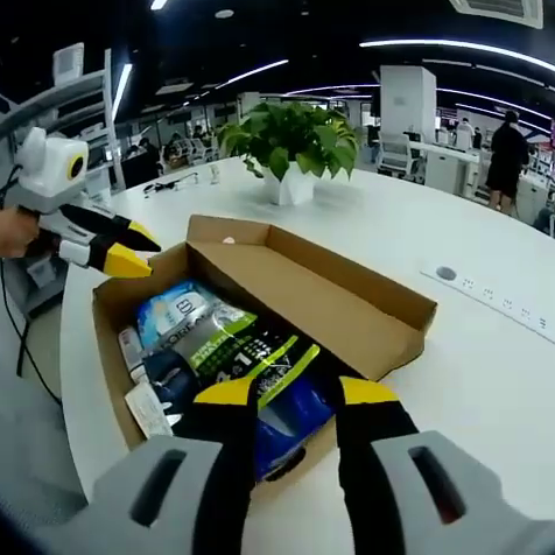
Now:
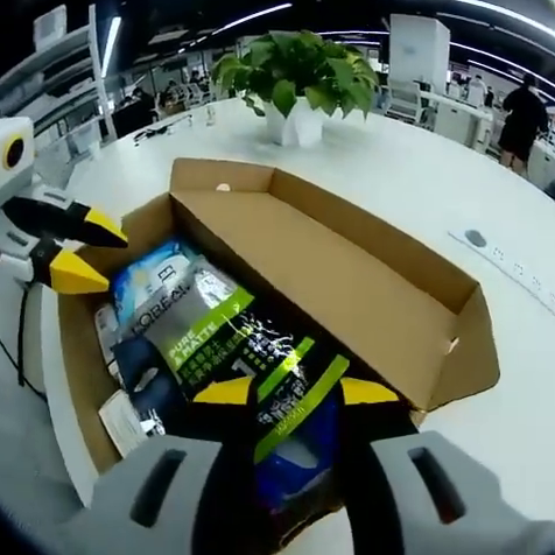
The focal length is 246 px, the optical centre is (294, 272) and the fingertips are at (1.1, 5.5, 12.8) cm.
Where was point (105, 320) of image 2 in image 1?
[128, 338]
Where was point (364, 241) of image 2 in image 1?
[342, 281]
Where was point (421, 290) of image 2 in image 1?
[388, 315]
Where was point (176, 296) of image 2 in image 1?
[199, 322]
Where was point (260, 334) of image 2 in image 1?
[257, 339]
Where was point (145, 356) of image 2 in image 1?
[171, 361]
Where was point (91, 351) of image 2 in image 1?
[118, 358]
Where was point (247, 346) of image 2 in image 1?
[248, 346]
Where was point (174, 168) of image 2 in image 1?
[190, 222]
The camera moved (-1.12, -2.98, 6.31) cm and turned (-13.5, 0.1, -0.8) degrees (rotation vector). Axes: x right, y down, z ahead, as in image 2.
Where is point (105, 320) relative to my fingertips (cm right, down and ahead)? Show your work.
Match in image 1: (128, 338)
Lens distortion: too large to triangulate
Estimated depth ≈ 19.4 cm
Right of the camera ≈ -19.4 cm
Down from the camera ≈ 4.9 cm
Offset = (right, down, depth) − fingertips = (-19.4, 4.9, 19.4) − (1.1, 5.5, 12.8) = (-20.5, -0.6, 6.6) cm
Between the fingers? no
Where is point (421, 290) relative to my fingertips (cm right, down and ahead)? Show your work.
Match in image 1: (388, 315)
Lens distortion: too large to triangulate
Estimated depth ≈ 22.4 cm
Right of the camera ≈ 12.8 cm
Down from the camera ≈ 1.9 cm
Offset = (right, down, depth) − fingertips = (12.8, 1.9, 22.4) − (1.1, 5.5, 12.8) = (11.7, -3.6, 9.6) cm
Between the fingers? no
